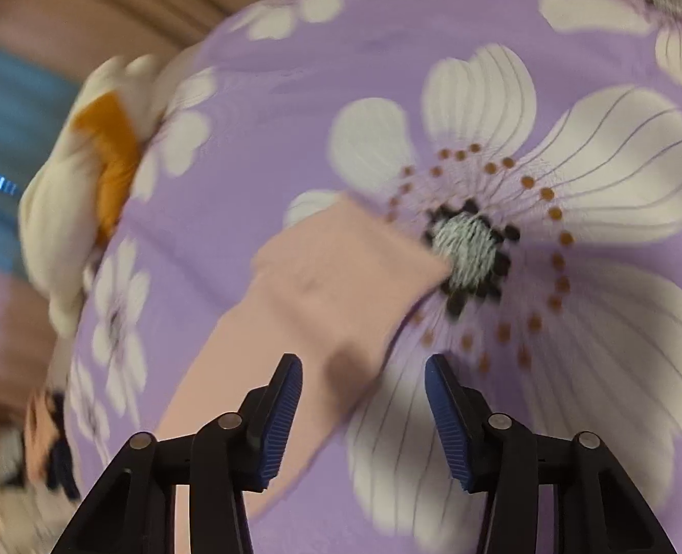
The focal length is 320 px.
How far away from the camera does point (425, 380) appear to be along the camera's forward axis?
11.0 cm

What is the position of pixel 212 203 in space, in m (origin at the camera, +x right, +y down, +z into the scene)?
(-0.120, -0.068, 0.272)

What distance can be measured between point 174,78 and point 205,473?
2.001ft

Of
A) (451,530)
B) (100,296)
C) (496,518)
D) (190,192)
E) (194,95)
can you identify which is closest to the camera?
(496,518)

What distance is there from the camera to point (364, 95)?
0.632 feet

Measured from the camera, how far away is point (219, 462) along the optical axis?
62mm

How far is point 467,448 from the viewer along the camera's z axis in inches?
2.61

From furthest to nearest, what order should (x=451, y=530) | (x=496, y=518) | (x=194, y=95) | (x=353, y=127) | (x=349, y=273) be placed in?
(x=194, y=95) → (x=353, y=127) → (x=349, y=273) → (x=451, y=530) → (x=496, y=518)

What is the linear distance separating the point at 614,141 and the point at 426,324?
113 mm

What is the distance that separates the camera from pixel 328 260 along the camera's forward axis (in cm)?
16.9

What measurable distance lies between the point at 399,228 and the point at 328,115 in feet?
0.404

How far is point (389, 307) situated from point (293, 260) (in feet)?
0.244

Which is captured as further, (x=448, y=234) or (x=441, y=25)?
(x=441, y=25)

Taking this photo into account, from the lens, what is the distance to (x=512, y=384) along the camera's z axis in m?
0.097

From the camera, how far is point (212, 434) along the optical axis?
71mm

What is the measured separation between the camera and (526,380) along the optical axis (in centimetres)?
9.4

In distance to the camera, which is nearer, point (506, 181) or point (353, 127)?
point (506, 181)

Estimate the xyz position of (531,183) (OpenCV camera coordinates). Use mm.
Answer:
(76, -38, 107)

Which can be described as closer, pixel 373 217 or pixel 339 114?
pixel 373 217

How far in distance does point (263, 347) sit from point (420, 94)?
6.85 inches

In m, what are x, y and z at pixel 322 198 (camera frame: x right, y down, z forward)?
(-0.012, -0.048, 0.188)

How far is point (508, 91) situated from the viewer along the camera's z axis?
120 millimetres

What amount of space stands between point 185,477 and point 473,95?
0.643ft
